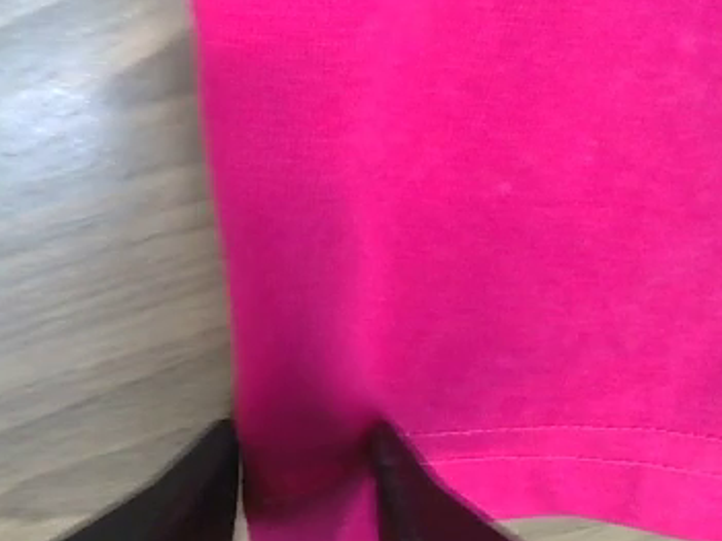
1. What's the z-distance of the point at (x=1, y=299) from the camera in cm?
12.8 cm.
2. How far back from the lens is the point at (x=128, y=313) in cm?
13.2 cm.
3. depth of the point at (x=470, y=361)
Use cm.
14.0 cm.
